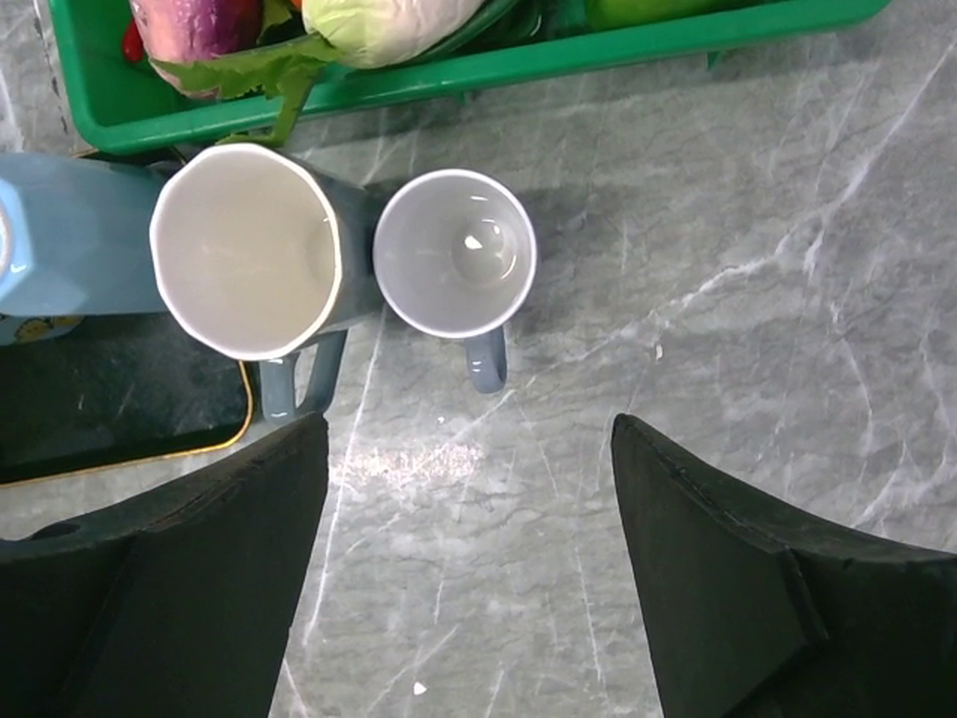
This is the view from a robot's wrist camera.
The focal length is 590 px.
required lateral move for the smaller mug @ (x=453, y=247):
left
axial distance tip to the smaller mug @ (x=453, y=247):
17 centimetres
